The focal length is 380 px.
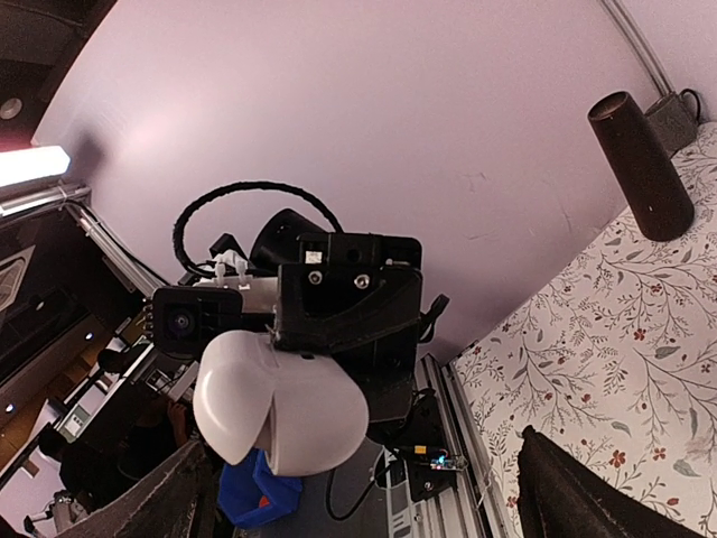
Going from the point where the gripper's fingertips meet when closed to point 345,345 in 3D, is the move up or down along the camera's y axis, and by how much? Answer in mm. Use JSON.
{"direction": "up", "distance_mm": 29}

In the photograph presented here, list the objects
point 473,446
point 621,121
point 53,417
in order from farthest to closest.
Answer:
point 53,417, point 473,446, point 621,121

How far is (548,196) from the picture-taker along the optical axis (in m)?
0.634

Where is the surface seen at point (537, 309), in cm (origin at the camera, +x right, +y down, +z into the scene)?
(29.0, 7.0, 57.9)

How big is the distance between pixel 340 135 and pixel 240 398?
584 mm

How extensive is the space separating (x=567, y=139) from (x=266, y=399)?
705 mm

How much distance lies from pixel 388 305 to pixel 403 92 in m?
0.536

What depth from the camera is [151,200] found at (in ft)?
2.089

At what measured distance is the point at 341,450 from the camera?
8.0 cm

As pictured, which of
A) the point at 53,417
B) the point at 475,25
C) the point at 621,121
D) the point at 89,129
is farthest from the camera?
the point at 53,417

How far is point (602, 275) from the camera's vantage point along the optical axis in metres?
0.507

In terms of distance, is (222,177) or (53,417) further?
(53,417)

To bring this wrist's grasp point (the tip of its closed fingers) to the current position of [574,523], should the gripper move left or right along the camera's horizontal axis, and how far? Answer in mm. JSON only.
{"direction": "right", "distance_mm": 47}

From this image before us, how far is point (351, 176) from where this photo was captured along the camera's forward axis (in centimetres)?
62.8

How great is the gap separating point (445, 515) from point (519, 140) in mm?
657

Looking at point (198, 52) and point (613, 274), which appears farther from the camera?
point (198, 52)

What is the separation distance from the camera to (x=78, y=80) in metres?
0.551

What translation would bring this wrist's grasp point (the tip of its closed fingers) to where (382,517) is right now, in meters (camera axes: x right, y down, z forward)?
(0.031, 0.306, 0.374)

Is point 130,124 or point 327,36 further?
point 130,124

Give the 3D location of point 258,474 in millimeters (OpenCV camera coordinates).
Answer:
(-183, 371, 600)

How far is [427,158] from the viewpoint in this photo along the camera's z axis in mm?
617

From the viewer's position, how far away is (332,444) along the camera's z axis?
80 millimetres

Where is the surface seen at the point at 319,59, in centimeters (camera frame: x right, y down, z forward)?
(-6.6, -34.0, 56.4)

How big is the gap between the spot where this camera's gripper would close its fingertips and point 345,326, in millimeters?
42

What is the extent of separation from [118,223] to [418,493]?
0.710 m

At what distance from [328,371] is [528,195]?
2.097 ft

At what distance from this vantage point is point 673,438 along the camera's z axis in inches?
10.09
